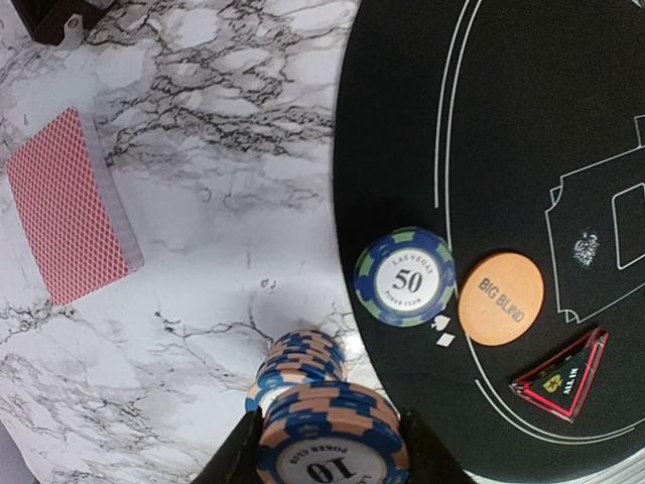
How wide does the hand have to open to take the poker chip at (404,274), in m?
0.041 m
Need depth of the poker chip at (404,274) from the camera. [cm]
13.3 cm
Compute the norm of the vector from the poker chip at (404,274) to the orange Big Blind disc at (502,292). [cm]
5.9 cm
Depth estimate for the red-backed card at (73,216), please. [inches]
5.3 in
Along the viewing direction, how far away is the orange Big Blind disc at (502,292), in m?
0.151 m
